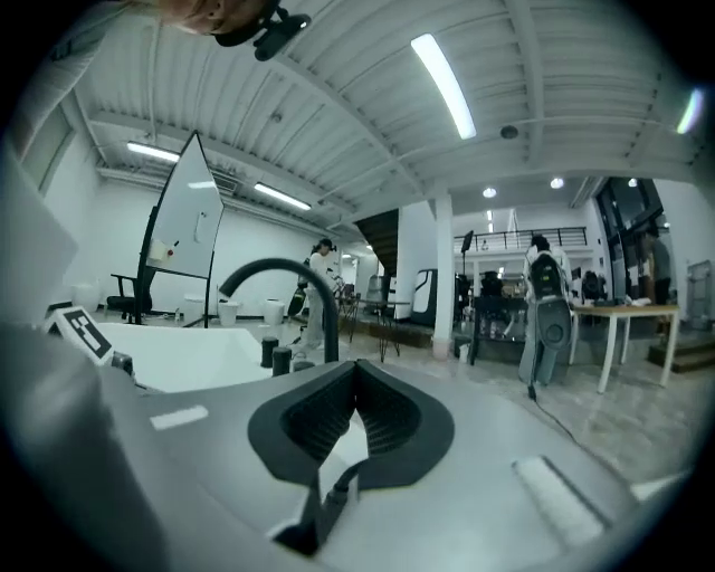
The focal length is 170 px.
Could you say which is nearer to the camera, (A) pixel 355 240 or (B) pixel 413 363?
(B) pixel 413 363

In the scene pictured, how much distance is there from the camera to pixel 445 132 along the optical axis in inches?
62.25

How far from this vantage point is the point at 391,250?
4.532 meters

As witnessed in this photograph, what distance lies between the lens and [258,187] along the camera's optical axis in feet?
8.249

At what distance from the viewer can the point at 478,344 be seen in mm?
1941

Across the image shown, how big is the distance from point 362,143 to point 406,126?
0.641m

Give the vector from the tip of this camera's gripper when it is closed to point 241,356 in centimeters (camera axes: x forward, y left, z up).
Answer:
(34.3, 36.1, -19.2)

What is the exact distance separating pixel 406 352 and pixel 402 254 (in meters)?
1.747

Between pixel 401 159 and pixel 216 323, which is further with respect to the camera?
pixel 216 323

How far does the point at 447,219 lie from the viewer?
2.372 meters

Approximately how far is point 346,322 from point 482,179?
3489 millimetres

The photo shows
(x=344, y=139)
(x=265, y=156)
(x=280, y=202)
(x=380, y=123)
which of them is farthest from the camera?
(x=280, y=202)

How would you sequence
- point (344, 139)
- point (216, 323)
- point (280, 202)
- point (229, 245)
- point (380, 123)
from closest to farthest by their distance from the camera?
1. point (380, 123)
2. point (344, 139)
3. point (216, 323)
4. point (229, 245)
5. point (280, 202)

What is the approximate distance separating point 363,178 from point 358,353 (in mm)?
2863

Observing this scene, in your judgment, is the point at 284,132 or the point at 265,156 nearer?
the point at 284,132

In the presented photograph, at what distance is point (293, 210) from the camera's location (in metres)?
4.074

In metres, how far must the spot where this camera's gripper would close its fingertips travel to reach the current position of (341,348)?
2.413

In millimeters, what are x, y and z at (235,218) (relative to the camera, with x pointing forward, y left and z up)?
(3262, 2808, 1414)

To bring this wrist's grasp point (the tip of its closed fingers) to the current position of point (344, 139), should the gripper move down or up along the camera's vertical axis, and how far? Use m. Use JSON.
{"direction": "up", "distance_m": 1.978}

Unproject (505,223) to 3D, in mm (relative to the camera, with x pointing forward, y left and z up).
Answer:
(5465, -6080, 2306)

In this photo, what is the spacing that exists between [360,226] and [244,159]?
2.993 metres

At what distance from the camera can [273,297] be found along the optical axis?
3965 millimetres

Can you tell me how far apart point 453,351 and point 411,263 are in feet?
5.783

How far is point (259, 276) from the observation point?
3.741 m

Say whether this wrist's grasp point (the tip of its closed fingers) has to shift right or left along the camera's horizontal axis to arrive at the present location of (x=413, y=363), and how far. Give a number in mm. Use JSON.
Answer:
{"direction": "right", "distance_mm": 670}

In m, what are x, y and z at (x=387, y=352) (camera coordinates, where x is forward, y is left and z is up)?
(2.219, -0.407, -1.005)

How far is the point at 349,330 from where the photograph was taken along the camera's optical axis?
129.50 inches
